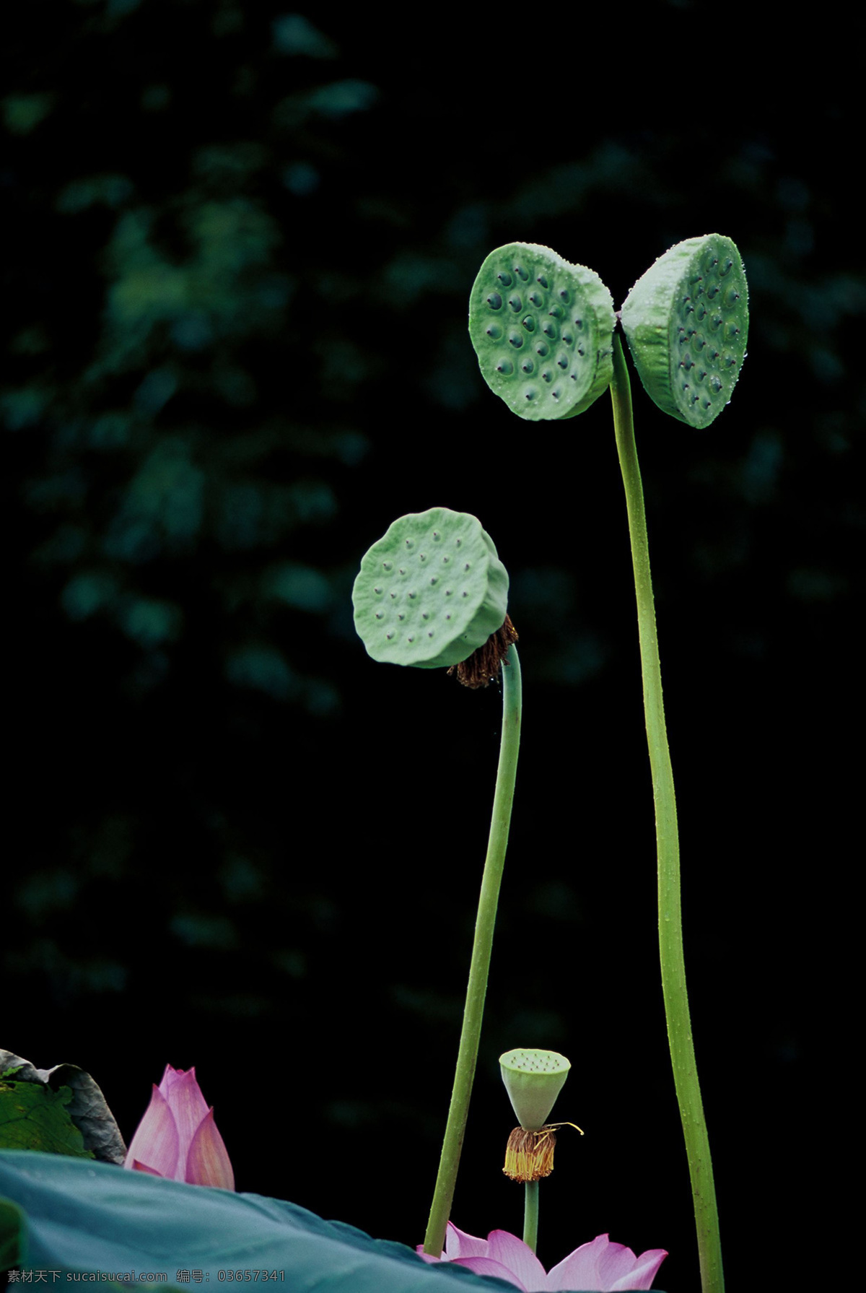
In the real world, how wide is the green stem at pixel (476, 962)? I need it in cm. Around 0.8 cm, I'd say.
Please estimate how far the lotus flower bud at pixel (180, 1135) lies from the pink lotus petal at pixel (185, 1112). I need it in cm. It's about 1.2 cm.
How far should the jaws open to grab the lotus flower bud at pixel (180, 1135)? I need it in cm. Best guess: 6.5 cm.
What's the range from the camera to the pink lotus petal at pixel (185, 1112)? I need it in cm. 95.4 cm.
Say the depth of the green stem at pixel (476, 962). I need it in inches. It's about 38.7 in away.
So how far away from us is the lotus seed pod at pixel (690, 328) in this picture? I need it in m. Roughly 0.958 m from the viewpoint.
